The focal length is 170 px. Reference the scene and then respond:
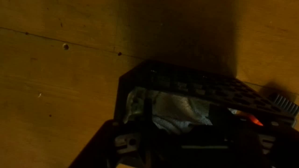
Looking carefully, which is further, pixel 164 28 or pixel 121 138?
pixel 164 28

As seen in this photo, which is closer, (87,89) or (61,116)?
(87,89)

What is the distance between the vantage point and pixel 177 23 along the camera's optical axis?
0.783 ft

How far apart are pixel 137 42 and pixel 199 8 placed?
97 millimetres

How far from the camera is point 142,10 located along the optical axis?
0.242 meters

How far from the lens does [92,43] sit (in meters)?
0.268

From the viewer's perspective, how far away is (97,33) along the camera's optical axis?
0.860 ft

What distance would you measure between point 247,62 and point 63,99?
303mm

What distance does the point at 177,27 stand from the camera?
24.0 centimetres

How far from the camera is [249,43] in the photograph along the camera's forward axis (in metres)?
0.231

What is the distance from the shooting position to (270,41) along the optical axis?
0.226 meters

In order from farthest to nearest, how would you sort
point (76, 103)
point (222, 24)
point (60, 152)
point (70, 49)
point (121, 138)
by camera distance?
1. point (60, 152)
2. point (76, 103)
3. point (70, 49)
4. point (222, 24)
5. point (121, 138)

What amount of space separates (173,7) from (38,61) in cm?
23.8

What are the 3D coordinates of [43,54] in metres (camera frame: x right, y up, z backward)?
(-0.179, 0.051, -0.287)

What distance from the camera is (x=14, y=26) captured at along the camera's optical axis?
28.2 cm

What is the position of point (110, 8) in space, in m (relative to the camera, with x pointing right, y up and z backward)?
(-0.058, 0.111, -0.249)

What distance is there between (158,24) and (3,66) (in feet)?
0.937
